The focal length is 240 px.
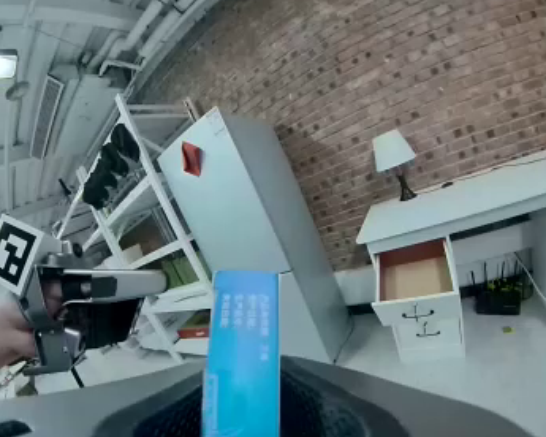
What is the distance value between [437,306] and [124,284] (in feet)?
3.023

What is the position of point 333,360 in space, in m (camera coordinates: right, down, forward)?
(0.370, 0.835, 1.260)

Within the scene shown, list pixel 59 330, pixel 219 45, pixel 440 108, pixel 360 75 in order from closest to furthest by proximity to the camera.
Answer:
pixel 59 330
pixel 440 108
pixel 360 75
pixel 219 45

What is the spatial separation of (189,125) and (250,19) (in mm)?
924

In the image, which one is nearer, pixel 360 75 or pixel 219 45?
pixel 360 75

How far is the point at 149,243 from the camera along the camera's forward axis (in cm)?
254.7

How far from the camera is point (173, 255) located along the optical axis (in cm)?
199.5

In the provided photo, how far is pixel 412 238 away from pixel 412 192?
454mm

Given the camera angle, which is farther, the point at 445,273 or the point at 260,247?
the point at 260,247

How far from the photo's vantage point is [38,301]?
5.88 inches

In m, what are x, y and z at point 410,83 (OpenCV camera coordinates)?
(0.779, -0.775, 1.186)

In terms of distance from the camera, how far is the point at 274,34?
4.670 feet

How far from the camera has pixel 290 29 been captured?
4.497 ft

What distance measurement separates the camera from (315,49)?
1355 millimetres

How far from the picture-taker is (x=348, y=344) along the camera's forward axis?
1414 millimetres

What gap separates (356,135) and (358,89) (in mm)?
275

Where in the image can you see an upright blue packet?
[241,369]

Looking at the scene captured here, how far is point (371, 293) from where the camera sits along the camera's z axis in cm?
158.9
